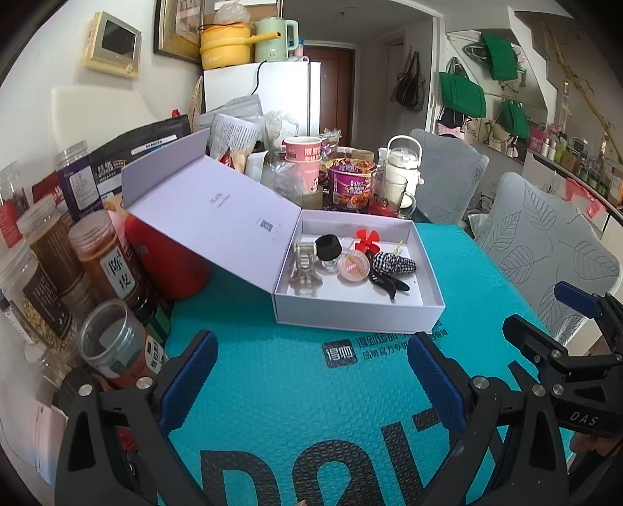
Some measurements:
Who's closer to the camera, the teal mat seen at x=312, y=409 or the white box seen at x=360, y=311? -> the teal mat
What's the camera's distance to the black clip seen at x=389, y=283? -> 354 mm
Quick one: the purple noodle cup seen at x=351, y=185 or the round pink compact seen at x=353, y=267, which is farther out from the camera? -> the purple noodle cup
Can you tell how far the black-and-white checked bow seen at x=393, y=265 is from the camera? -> 366 mm
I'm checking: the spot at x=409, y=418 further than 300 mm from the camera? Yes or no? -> no
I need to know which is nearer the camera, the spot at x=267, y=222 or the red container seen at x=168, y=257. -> the red container seen at x=168, y=257
